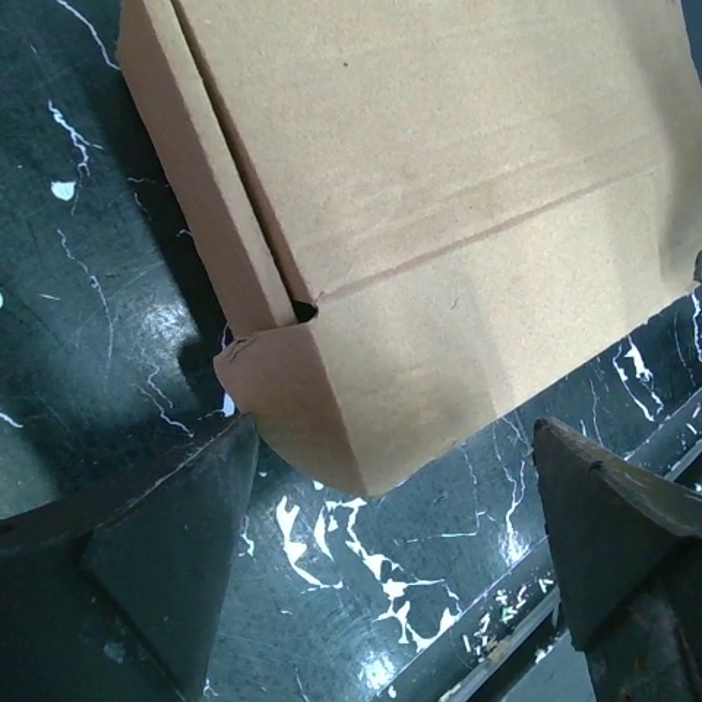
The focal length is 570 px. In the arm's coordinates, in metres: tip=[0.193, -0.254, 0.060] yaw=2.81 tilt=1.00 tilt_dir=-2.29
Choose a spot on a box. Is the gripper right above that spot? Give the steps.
Box: at (443, 196)
Where the gripper would land: (391, 430)
Gap right in the image ≈ 0.009 m
Gap up in the image ≈ 0.061 m
Image right, in the arm's axes = (cos(yaw), sin(yaw)) = (cos(2.81), sin(2.81)) = (-0.946, 0.326)
Image up, in the arm's axes = (-sin(yaw), cos(yaw)) = (-0.326, -0.946)
Move = gap right · image right + gap up · image up = 0.009 · (-0.946, 0.326) + 0.061 · (-0.326, -0.946) = (-0.028, -0.055) m
Goal = tip + move = (0.193, -0.254) + (-0.028, -0.055) = (0.165, -0.309) m
Distance to move = √((-0.028)² + (-0.055)²) = 0.062 m
Lined up (within 0.02 m)? 0.062 ≥ 0.02, so no
